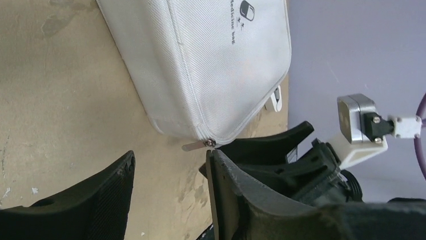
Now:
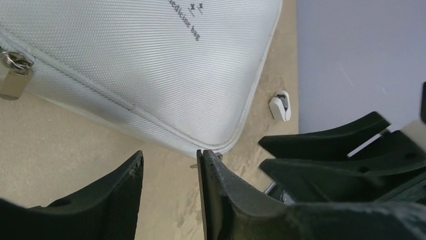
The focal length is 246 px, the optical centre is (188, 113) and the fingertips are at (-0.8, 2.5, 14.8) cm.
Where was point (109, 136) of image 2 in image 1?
[125, 112]
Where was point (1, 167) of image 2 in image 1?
[33, 130]
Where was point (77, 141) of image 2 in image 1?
[96, 113]
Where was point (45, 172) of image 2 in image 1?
[69, 138]
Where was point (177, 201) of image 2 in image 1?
[178, 178]
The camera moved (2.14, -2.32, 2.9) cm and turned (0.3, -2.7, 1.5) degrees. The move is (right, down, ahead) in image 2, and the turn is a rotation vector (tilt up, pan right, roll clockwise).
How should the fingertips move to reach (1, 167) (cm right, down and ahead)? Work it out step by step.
Same point in image 1: (33, 130)
Lens distortion: small
Without the rotation = (33, 130) rotated by (-0.3, 2.7, -1.5) degrees = (49, 135)
Disparity in x = 49 - 1 = 48 px
Pixels from centre = 49 - 188 = -139 px
Depth = (focal length * move right - pixels from centre * move ahead) / disparity = (246 * 2.14 - (-139) * 2.9) / 48 = (526.44 - (-403.1)) / 48 = 929.54 / 48 = 19.4 cm
Right of the camera ≈ -14.9 cm
Down from the camera ≈ 4.3 cm
From the fingertips = (right, down, depth) - fingertips = (-14.9, 4.3, 19.4) - (-0.8, 2.5, 14.8) = (-14.1, 1.8, 4.6) cm
Is that point where the fingertips would close? no
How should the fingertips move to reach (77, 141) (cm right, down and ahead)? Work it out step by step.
Same point in image 1: (96, 113)
Lens distortion: small
Without the rotation = (96, 113) rotated by (-0.3, 2.7, -1.5) degrees = (109, 116)
Disparity in x = 109 - 77 = 32 px
Pixels from centre = 109 - 188 = -79 px
Depth = (focal length * move right - pixels from centre * move ahead) / disparity = (246 * 2.14 - (-79) * 2.9) / 32 = (526.44 - (-229.1)) / 32 = 755.54 / 32 = 23.6 cm
Right of the camera = (x - centre x) * depth / focal length = (77 - 188) * 23.6 / 246 = -10.6 cm
Down from the camera = (y - centre y) * depth / focal length = (141 - 113) * 23.6 / 246 = 2.7 cm
From the fingertips = (right, down, depth) - fingertips = (-10.6, 2.7, 23.6) - (-0.8, 2.5, 14.8) = (-9.8, 0.2, 8.8) cm
Is that point where the fingertips would close? no
